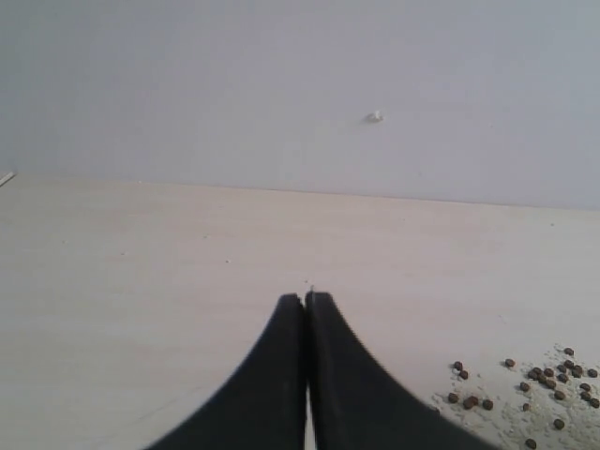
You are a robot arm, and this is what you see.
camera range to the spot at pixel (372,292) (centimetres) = 49
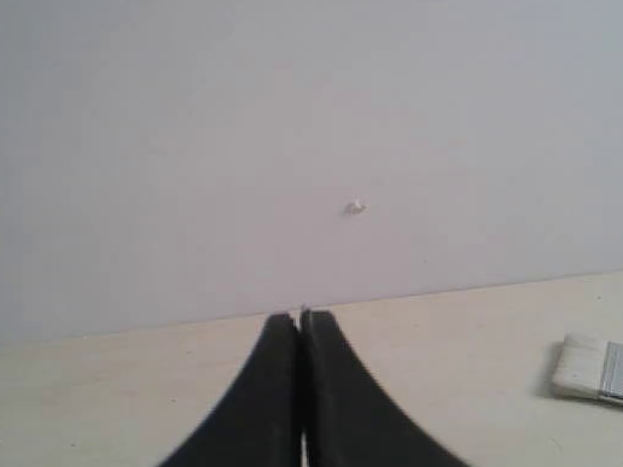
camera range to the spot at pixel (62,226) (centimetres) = 65
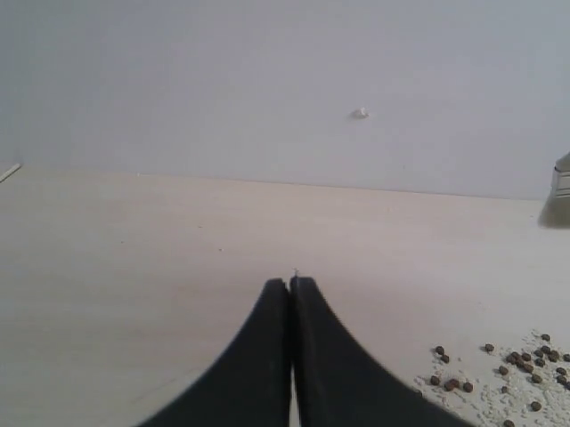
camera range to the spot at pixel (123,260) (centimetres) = 49
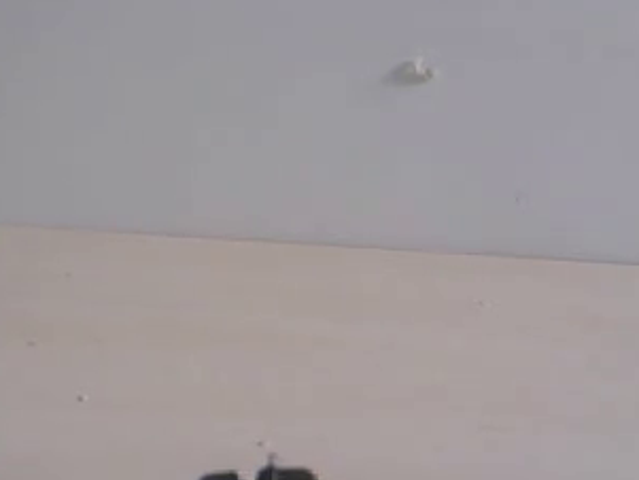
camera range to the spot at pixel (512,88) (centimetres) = 67
